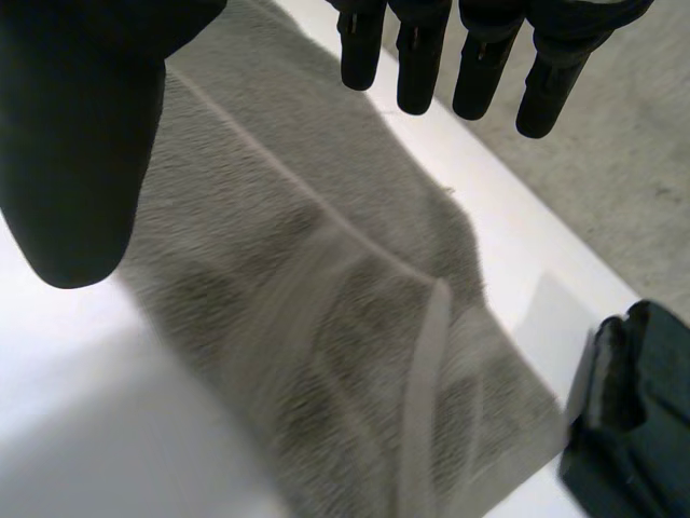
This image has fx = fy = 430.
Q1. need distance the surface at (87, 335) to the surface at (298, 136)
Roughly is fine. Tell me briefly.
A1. 21cm

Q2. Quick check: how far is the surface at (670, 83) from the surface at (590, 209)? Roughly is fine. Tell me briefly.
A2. Best guess: 16cm.

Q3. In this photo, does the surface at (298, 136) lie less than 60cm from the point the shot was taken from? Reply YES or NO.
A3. YES

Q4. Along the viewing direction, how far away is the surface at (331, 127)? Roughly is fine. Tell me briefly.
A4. Close to 36cm.

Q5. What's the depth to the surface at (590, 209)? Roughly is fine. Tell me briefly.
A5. I'd say 56cm.

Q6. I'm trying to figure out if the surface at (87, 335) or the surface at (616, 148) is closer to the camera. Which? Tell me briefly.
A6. It looks like the surface at (87, 335) is nearer.

